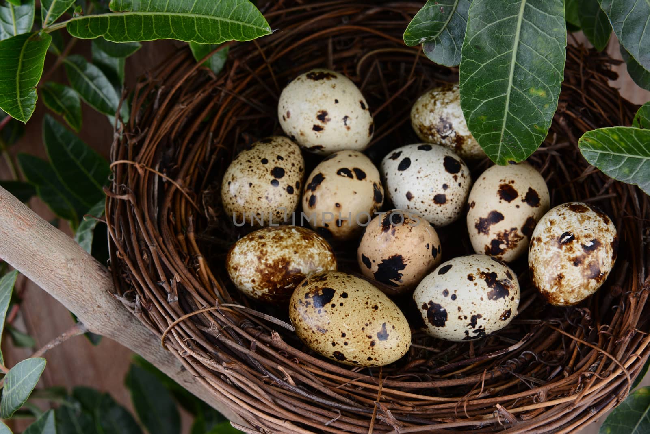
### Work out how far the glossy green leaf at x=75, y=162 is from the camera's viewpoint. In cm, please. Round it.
22

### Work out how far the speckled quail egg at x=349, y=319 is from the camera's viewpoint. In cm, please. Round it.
17

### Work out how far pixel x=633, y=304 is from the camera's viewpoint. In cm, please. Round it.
17

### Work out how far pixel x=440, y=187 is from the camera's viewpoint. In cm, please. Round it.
19

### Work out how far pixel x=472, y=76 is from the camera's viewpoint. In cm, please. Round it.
16

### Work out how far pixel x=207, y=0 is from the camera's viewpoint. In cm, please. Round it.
17

